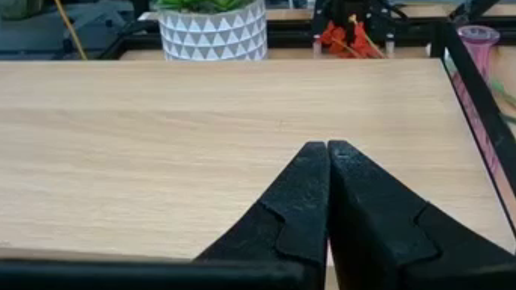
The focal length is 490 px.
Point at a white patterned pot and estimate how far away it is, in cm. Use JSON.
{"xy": [224, 37], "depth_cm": 56.3}
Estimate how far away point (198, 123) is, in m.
0.308
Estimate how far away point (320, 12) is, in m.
0.785
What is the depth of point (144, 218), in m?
0.236
